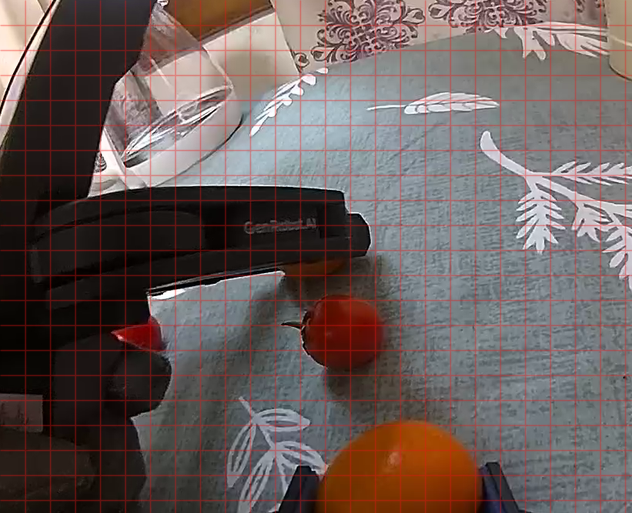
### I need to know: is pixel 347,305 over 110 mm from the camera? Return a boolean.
True

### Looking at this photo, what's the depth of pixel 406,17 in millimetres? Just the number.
528

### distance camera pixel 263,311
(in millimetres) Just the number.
216

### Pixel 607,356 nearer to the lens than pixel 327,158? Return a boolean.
True

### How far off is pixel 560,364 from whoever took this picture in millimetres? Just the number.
129

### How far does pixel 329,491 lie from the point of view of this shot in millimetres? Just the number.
97

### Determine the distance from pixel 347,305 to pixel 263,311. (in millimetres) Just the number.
65

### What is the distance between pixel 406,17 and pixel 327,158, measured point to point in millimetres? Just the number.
330

